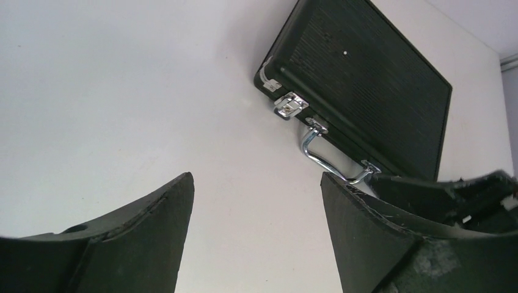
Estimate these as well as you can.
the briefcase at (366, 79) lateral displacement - 5.6 inches to the right.
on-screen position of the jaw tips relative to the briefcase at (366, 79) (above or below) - Below.
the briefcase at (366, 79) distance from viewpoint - 13.6 inches.
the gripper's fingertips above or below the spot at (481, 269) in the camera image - Above.
